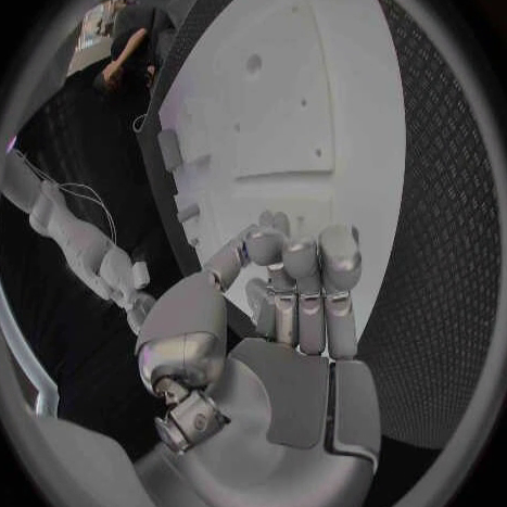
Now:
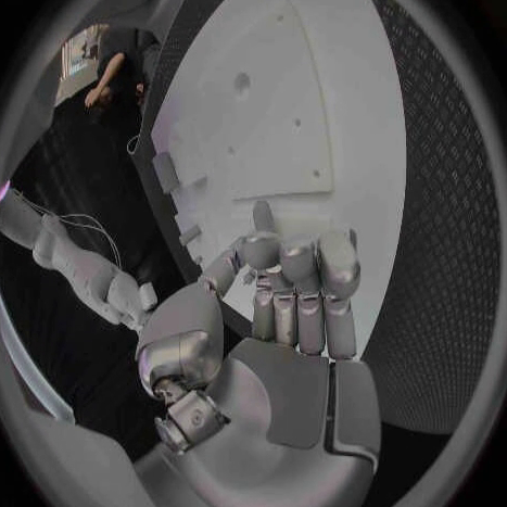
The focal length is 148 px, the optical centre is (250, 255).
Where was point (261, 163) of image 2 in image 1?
[265, 141]
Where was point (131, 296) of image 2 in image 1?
[124, 273]
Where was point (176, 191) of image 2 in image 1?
[178, 169]
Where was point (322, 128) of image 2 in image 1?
[327, 110]
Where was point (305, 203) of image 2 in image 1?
[306, 184]
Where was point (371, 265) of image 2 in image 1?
[369, 253]
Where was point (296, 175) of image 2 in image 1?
[299, 153]
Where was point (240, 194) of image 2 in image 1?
[242, 172]
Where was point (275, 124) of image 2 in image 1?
[282, 103]
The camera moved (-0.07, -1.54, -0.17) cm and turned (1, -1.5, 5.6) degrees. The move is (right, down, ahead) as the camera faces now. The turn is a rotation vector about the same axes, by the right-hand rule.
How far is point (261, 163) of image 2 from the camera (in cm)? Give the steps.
Same point in image 1: (265, 141)
Lens distortion: too large to triangulate
Estimated depth ≈ 11.4 cm
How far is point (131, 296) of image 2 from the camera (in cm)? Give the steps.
Same point in image 1: (124, 273)
Lens distortion: too large to triangulate
Estimated depth ≈ 29.3 cm
